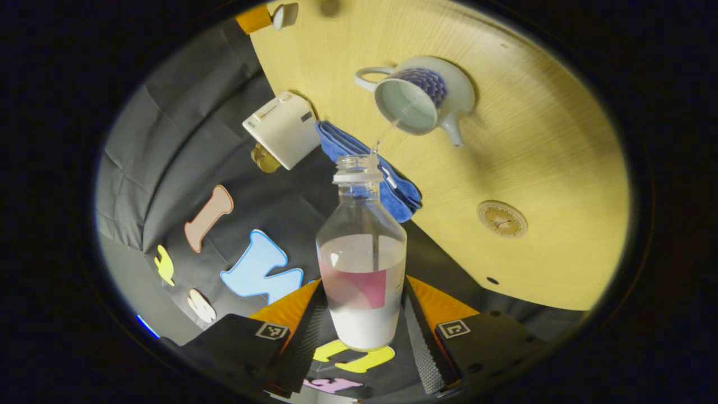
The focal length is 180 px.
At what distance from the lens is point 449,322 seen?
2.49 inches

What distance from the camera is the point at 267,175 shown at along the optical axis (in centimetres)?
55.1

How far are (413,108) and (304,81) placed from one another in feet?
1.05

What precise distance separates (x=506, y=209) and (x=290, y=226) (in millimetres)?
550

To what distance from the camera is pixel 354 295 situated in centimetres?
10.0

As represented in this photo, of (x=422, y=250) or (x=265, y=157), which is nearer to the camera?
(x=265, y=157)

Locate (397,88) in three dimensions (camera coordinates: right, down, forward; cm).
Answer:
(3.3, -11.6, 12.3)

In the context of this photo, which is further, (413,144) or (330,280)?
(413,144)

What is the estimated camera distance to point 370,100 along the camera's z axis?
0.25 meters

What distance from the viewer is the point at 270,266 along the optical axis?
50.0 cm

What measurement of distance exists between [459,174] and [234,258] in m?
0.71

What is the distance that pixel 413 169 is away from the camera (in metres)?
0.35

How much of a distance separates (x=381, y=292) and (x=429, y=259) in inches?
21.42

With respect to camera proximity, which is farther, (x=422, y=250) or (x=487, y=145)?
(x=422, y=250)

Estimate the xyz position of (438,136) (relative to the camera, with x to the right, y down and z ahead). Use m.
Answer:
(0.111, -0.110, 0.218)

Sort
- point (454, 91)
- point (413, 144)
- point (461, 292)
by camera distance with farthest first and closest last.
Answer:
point (461, 292) > point (413, 144) > point (454, 91)

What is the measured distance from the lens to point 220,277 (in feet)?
1.57

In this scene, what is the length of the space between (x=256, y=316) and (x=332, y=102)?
0.41 metres

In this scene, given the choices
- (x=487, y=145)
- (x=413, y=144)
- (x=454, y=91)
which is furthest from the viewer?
(x=413, y=144)

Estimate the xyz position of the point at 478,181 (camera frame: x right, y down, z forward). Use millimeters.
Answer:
(179, -41, 228)

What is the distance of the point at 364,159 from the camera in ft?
0.34

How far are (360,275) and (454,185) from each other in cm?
26.8

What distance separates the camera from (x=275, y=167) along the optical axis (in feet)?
1.63
